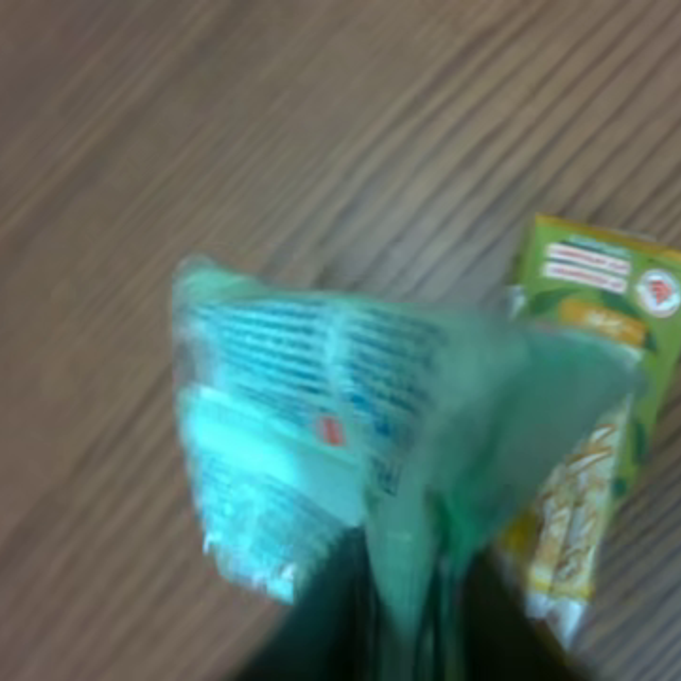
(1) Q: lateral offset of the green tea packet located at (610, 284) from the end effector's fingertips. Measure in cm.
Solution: right by 6.2 cm
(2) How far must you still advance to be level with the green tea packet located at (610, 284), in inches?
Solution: 4.3 in
